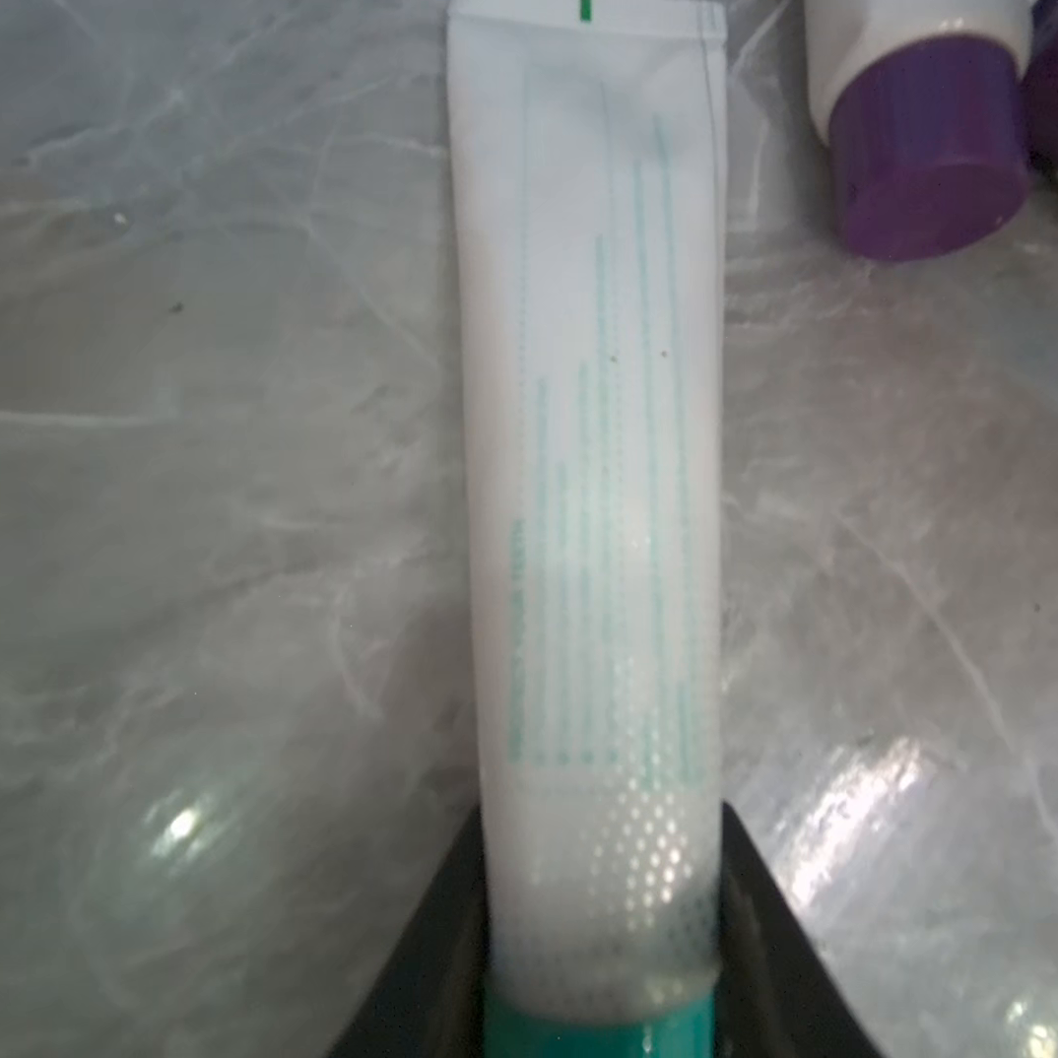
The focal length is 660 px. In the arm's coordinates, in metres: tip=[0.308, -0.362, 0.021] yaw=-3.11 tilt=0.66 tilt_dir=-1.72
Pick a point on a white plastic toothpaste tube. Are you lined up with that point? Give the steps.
White plastic toothpaste tube: pixel (582, 77)
Where the gripper would land if lowered vertically: (611, 838)
Offset right in the picture ≈ -0.005 m
Offset up in the picture ≈ 0.111 m
Picture right, in the arm's axes = (cos(yaw), sin(yaw)) = (cos(-3.11), sin(-3.11)) = (-1.000, -0.032)
Picture up, in the arm's axes = (-sin(yaw), cos(yaw)) = (0.032, -1.000)
Move = offset right × picture right + offset up × picture up = -0.005 × (-1.000, -0.032) + 0.111 × (0.032, -1.000) = (0.009, -0.111) m
Goal = tip + move = (0.308, -0.362) + (0.009, -0.111) = (0.317, -0.473) m
Distance to move = √(0.009² + (-0.111)²) = 0.111 m
Lined up (within 0.02 m)? 0.111 ≥ 0.02, so no
